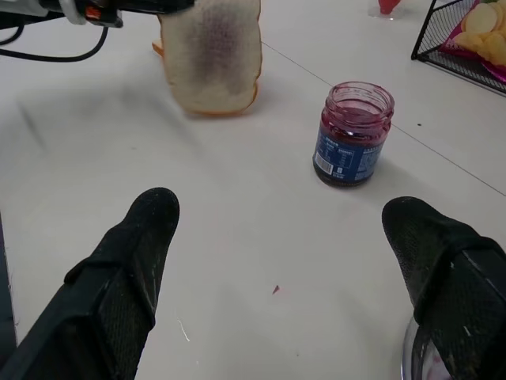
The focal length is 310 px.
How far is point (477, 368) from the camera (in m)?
0.063
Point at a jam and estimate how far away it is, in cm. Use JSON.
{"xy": [356, 123], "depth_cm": 24.8}
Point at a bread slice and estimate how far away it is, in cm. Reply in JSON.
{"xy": [211, 41], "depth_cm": 33.6}
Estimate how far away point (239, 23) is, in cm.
33.0
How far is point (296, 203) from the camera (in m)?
0.286
